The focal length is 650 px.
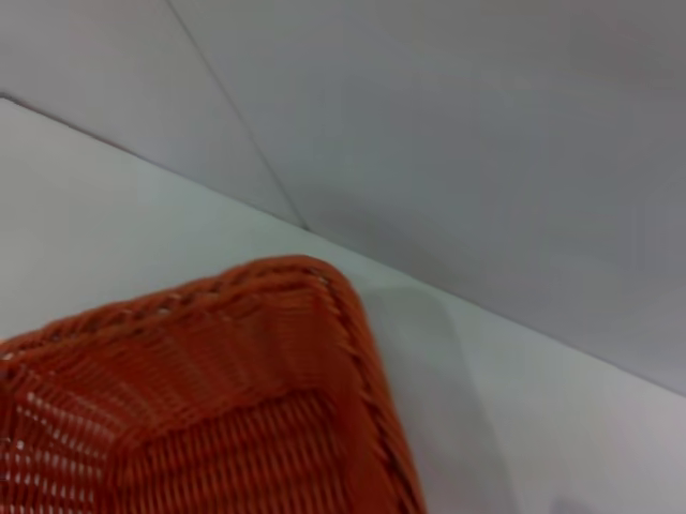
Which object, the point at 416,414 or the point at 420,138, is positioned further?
the point at 416,414

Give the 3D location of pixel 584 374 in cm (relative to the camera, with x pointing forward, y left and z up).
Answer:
(33.0, -11.8, -5.9)

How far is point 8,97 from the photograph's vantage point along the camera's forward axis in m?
0.577

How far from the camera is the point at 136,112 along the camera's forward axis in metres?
0.418

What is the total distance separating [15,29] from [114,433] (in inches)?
10.32

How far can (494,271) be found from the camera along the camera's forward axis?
12.31 inches

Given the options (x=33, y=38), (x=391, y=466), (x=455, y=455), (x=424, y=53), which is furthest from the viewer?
(x=33, y=38)

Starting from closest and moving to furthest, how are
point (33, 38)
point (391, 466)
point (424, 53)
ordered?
point (424, 53)
point (391, 466)
point (33, 38)

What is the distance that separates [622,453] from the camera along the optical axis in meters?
0.307

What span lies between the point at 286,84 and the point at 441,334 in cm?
16.4

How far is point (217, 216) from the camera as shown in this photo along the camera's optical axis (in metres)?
0.449

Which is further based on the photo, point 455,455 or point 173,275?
point 173,275

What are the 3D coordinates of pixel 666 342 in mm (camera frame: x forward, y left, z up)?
(278, -134, -36)

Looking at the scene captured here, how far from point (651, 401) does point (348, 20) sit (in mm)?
231

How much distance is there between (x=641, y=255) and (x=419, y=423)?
153 millimetres

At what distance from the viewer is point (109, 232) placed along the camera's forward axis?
46.7 cm

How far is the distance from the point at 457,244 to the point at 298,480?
0.147 meters

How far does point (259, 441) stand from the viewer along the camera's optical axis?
352mm

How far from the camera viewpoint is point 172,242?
1.466 feet

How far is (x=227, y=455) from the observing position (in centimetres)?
35.3

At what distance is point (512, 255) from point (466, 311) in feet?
0.271

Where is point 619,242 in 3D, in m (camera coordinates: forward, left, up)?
(0.233, -0.096, 0.006)

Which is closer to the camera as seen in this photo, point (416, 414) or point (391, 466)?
point (391, 466)
